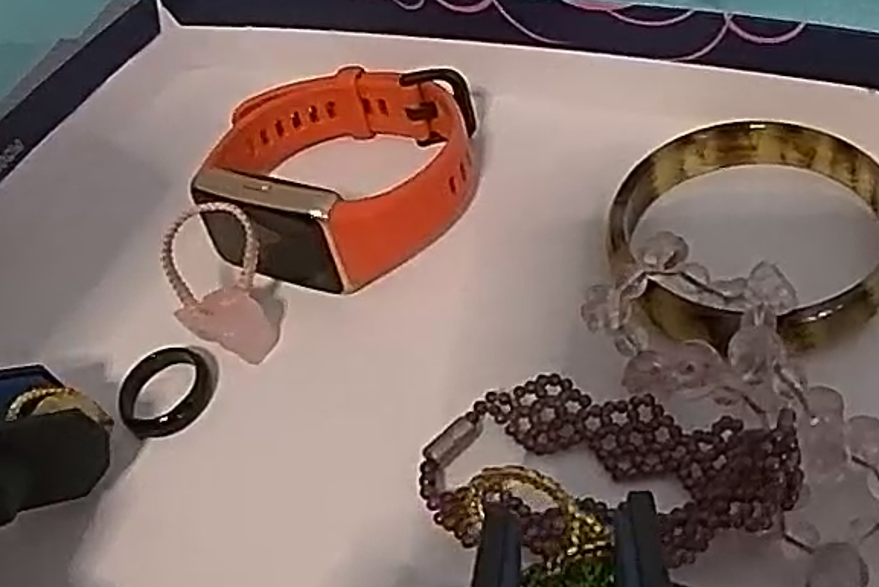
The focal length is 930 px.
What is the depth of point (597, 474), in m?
0.160
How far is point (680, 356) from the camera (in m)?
0.165
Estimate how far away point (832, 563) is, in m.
0.136
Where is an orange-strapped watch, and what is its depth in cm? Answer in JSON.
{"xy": [322, 240], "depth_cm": 18.7}
